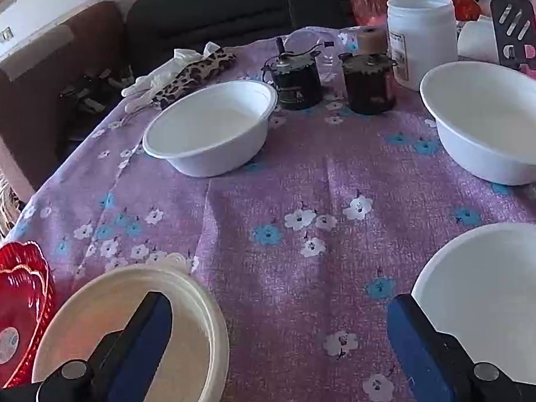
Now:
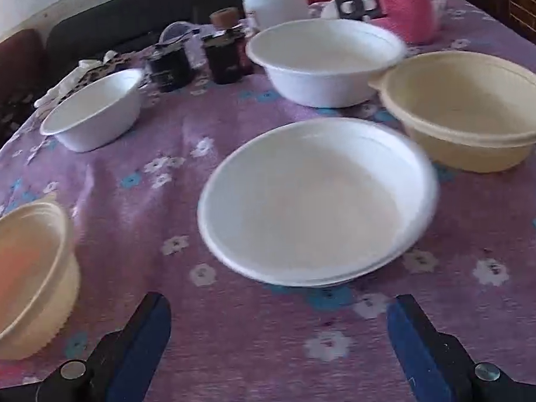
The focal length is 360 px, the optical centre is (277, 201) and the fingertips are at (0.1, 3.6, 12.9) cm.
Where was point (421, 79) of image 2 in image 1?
out of view
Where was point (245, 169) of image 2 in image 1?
[448, 276]
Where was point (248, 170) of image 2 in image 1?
[449, 282]
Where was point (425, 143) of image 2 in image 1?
out of view
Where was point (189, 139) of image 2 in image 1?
[337, 191]
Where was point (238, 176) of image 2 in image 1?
[441, 285]
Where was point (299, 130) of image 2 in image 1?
[501, 233]
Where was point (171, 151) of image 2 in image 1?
[317, 204]
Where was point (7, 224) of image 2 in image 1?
[116, 283]
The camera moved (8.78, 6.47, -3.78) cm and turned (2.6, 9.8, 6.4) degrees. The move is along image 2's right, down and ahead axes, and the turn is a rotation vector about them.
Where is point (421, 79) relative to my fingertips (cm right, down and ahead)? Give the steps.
Match in image 1: out of view, so can't triangulate
Depth ≈ 28.4 cm
Right of the camera ≈ 12.6 cm
Down from the camera ≈ -10.7 cm
Offset = (right, down, depth) − fingertips = (12.6, -10.7, 28.4) − (0.1, 3.6, 12.9) = (12.5, -14.3, 15.5) cm
Would the fingertips close on that exact spot? no
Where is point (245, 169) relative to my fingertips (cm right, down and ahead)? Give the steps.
Match in image 1: (448, 276)
Lens distortion: too large to triangulate
Depth ≈ 23.2 cm
Right of the camera = (x − centre x) × depth ÷ focal length = (245 − 277) × 23.2 ÷ 360 = -2.1 cm
Down from the camera = (y − centre y) × depth ÷ focal length = (169 − 201) × 23.2 ÷ 360 = -2.1 cm
Offset = (right, down, depth) − fingertips = (-2.1, -2.1, 23.2) − (0.1, 3.6, 12.9) = (-2.2, -5.7, 10.3) cm
Would the fingertips close on that exact spot? no
